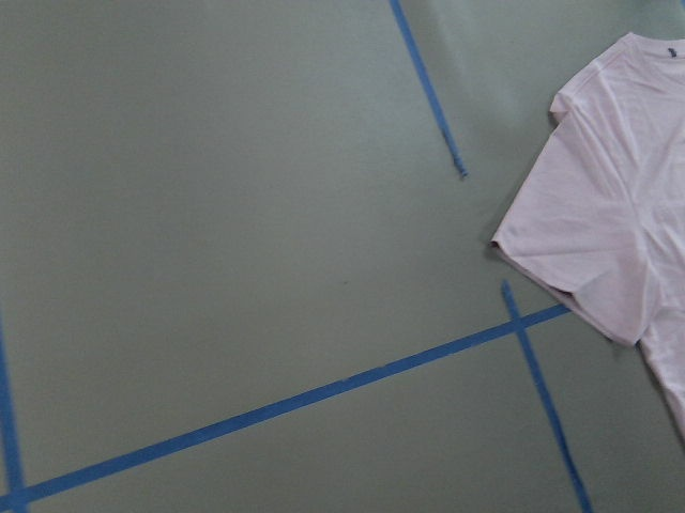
- Less than 30 in from the camera: is that where pixel (239, 278) is? (Y/N)
- Y
- Depth check: which is nearer the camera, pixel (626, 314) or pixel (58, 389)? Use a full sentence.
- Of pixel (58, 389) and pixel (626, 314), the one nearer the lens is pixel (58, 389).
- I'd like the distance from the camera to pixel (559, 106). Use a full sentence.
- The distance between the lens and pixel (559, 106) is 21 in.
